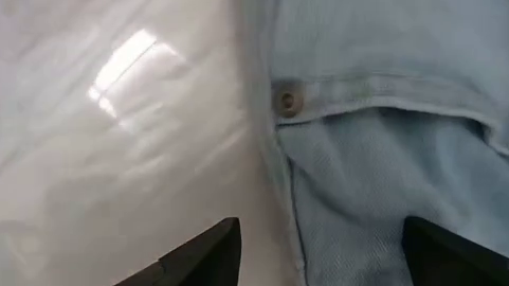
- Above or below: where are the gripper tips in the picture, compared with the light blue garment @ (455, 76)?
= below
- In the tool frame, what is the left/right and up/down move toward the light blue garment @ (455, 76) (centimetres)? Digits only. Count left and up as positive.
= -4.7, 4.7
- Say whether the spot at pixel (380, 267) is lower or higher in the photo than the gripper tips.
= lower
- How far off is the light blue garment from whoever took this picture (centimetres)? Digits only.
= 11.7
